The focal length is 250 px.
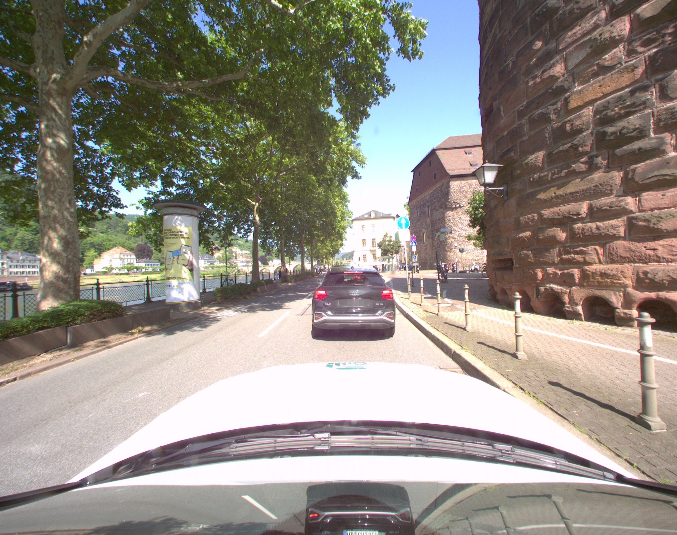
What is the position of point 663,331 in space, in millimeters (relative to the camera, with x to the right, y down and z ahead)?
(5307, 1069, 4195)

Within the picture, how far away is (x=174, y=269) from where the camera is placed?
991 cm

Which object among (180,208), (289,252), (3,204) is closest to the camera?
(180,208)

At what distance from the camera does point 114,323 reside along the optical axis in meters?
6.34

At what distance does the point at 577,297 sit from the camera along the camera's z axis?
5.07 meters

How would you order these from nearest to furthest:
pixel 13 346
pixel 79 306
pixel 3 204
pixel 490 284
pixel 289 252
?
pixel 13 346 → pixel 79 306 → pixel 490 284 → pixel 3 204 → pixel 289 252

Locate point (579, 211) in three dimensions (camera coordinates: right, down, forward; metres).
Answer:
(4.62, -1.05, 4.96)

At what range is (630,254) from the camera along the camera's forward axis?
4409 millimetres

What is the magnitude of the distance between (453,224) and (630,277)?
3715cm

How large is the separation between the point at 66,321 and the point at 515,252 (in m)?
10.2

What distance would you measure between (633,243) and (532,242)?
163 cm

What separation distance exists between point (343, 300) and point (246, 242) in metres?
27.9

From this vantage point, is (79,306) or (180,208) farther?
(180,208)

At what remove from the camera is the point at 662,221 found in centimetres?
410

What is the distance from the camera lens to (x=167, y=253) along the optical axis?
9.94 metres

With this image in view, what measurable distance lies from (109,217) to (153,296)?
14.6 ft

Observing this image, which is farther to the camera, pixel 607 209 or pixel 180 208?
pixel 180 208

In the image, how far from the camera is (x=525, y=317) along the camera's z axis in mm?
5544

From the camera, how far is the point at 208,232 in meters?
21.1

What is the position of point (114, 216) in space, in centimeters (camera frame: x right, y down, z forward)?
(-1143, -246, 1268)

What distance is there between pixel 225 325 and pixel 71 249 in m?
3.95

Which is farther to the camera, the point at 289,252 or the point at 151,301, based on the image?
the point at 289,252

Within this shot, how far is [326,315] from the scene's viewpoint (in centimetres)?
499
